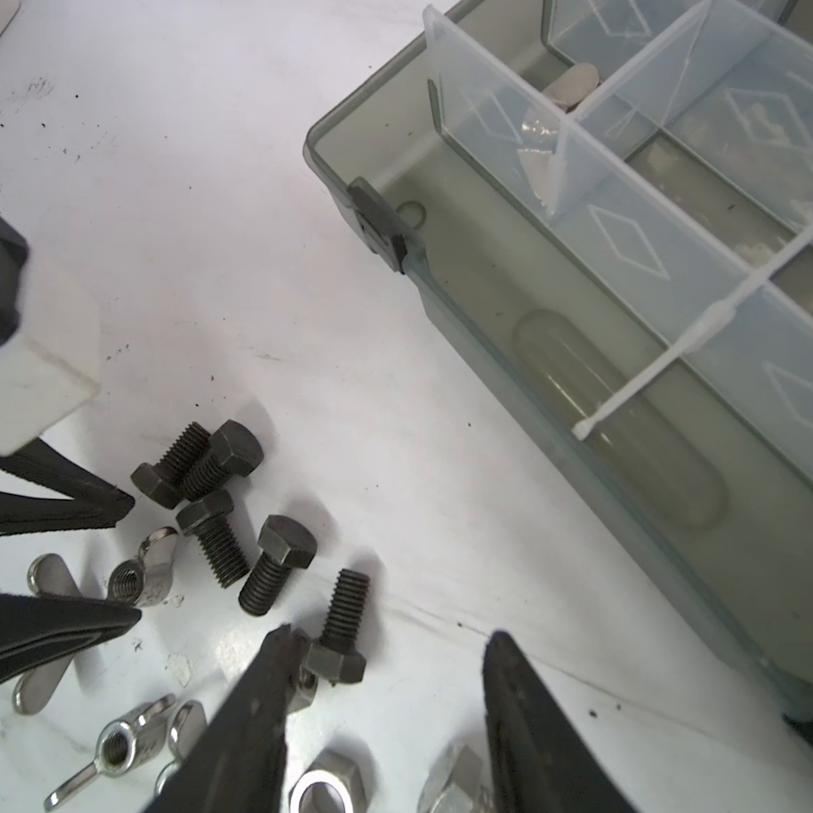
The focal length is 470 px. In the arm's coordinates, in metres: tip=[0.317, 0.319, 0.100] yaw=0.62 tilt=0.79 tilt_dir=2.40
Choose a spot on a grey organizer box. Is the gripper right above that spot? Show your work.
Grey organizer box: pixel (740, 269)
Going straight down, the gripper lands at: (428, 605)
Gap right in the image: about 0.095 m
Gap up in the image: about 0.087 m
Image right, in the arm's axes = (cos(yaw), sin(yaw)) = (cos(0.62), sin(0.62)) = (0.814, 0.581)
Image up, in the arm's axes = (-sin(yaw), cos(yaw)) = (-0.581, 0.814)
Move = gap right * image right + gap up * image up = 0.095 * (0.814, 0.581) + 0.087 * (-0.581, 0.814) = (0.027, 0.126) m
Target = tip + move = (0.317, 0.319) + (0.027, 0.126) = (0.344, 0.445) m
Distance to move = sqrt(0.027^2 + 0.126^2) = 0.129 m
Lined up (within 0.02 m)? 0.129 >= 0.02, so no
